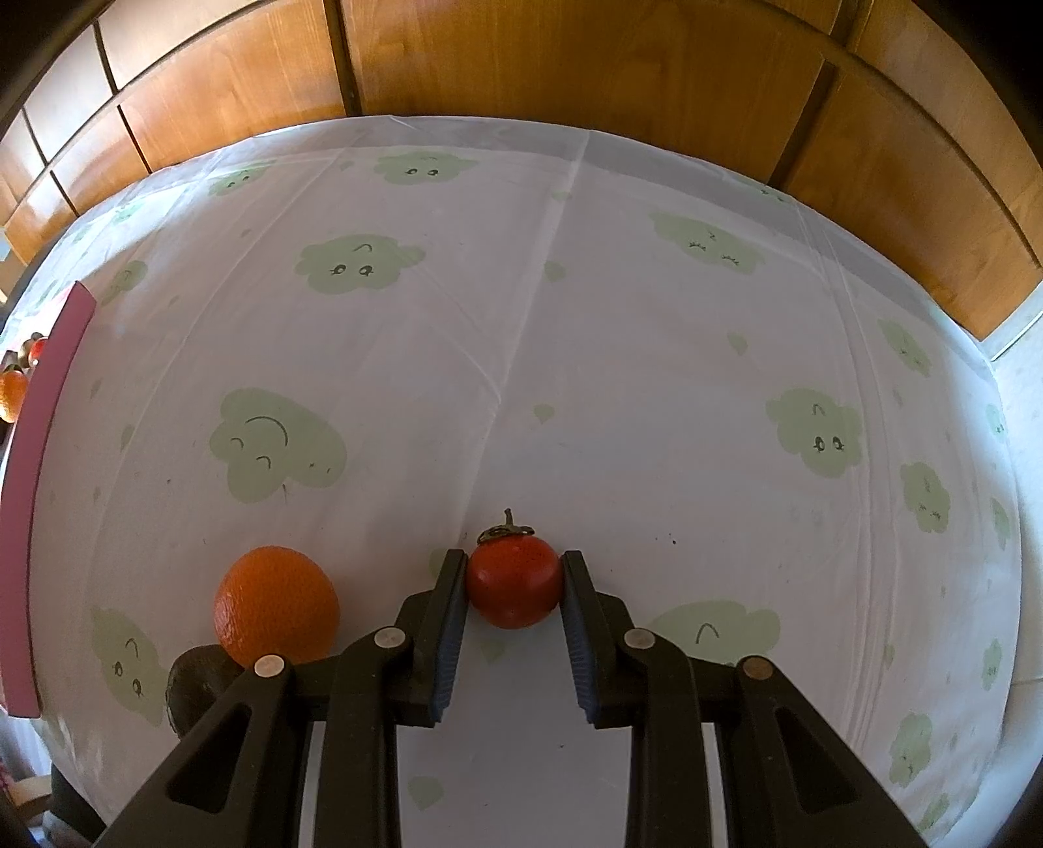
(1) Sweeping sideways from the photo's centre, which direction gets you to the edge without ever passing the loose orange at (278, 604), left or right?
Solution: right
(2) If a robot wrongly reported which side of the loose orange at (278, 604) the red tomato at (514, 582) is on, what did it report, right or left?
Solution: left
